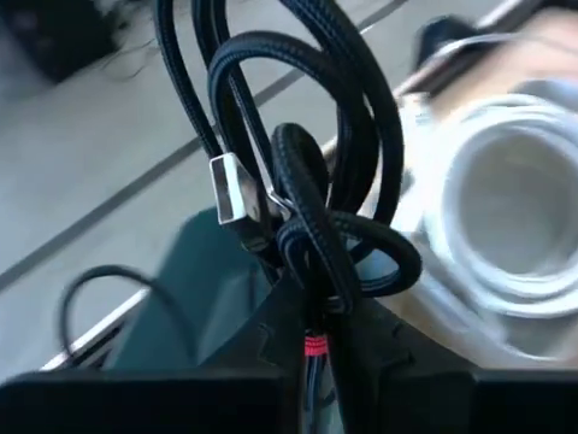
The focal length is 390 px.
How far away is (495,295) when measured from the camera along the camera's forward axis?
0.250 m

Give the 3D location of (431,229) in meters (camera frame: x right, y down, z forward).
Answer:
(0.087, 0.008, 0.240)

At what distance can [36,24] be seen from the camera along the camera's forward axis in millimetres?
2072

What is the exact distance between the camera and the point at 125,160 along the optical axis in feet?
6.048

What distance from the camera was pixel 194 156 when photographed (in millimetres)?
1784

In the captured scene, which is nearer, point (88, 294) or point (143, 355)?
point (143, 355)

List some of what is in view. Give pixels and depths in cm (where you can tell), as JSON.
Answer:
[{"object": "red band", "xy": [314, 345]}, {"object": "black braided USB cable", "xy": [306, 205]}, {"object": "silver plug", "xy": [234, 194], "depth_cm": 9.6}]

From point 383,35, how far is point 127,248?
171.1 cm

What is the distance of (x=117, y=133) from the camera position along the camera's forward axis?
6.482 ft

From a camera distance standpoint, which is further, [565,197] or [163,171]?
[163,171]

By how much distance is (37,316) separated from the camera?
142.0cm

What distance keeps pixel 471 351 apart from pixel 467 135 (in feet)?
0.454

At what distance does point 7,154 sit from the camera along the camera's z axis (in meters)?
2.015

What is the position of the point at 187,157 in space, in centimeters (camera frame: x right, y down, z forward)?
(-46.9, -27.4, 178.6)

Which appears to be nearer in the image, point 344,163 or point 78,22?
point 344,163

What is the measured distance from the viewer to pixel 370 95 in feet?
0.275

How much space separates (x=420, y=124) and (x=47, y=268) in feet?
5.540

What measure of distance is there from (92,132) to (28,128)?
17.21 inches
